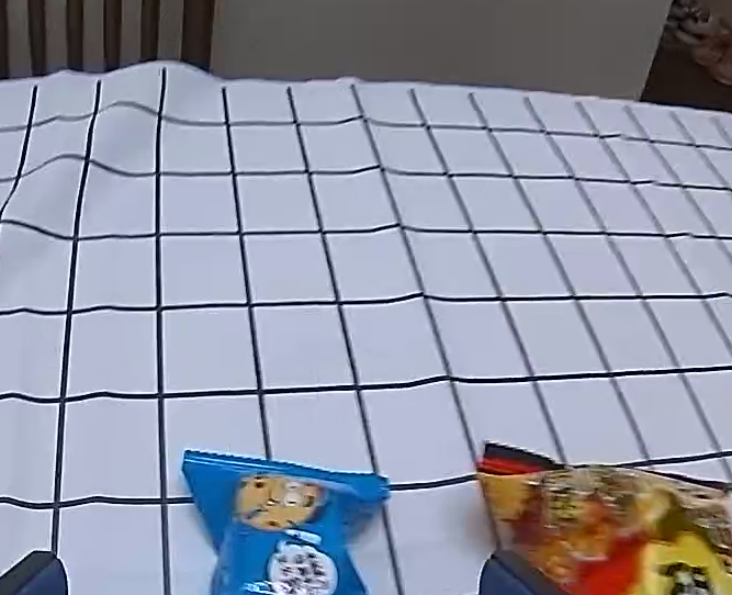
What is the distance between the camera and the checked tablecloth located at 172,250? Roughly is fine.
36 centimetres.
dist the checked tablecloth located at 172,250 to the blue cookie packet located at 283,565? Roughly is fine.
Just about 18 centimetres.
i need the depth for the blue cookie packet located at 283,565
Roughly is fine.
I'd say 22 centimetres.
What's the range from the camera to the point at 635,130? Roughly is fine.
Roughly 51 centimetres from the viewpoint.
